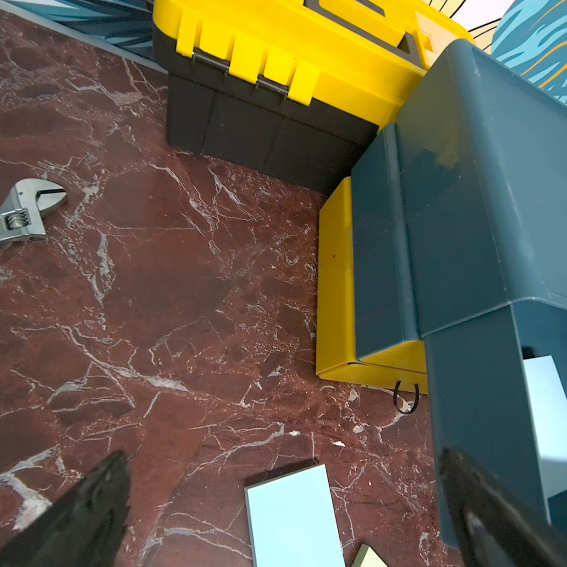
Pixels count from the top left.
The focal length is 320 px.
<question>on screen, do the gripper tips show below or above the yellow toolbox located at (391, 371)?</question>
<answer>below</answer>
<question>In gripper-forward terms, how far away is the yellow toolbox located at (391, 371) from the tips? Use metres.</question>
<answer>0.164</answer>
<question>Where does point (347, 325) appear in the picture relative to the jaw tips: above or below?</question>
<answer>above</answer>
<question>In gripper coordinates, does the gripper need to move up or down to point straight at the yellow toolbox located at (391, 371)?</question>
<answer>down</answer>
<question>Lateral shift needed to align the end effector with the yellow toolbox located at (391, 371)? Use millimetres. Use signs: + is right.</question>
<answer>98</answer>
